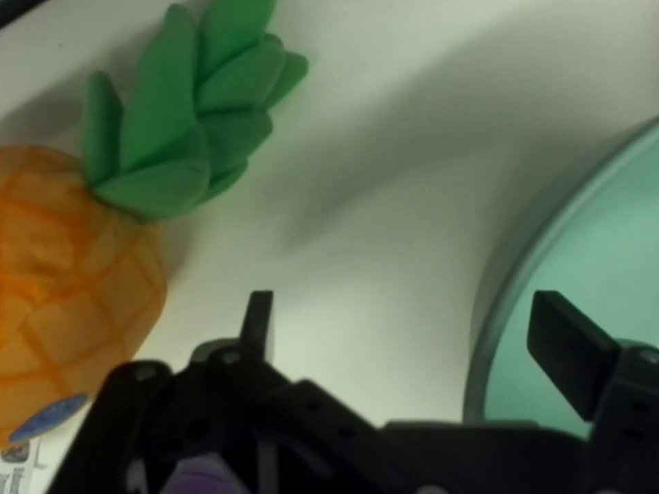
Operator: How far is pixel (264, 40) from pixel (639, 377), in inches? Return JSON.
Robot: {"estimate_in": 4.9}
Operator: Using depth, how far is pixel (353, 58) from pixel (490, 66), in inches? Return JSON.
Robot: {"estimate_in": 1.9}
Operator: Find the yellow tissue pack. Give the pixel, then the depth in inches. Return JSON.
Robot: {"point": null, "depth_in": null}
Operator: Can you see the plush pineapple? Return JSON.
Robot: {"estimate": true}
